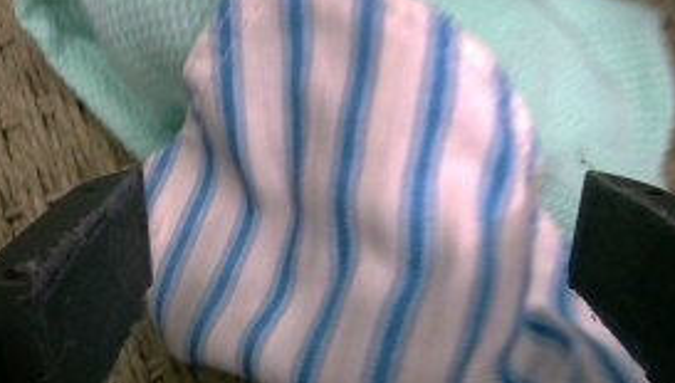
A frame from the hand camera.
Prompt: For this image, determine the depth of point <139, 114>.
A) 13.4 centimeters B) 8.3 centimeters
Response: A)

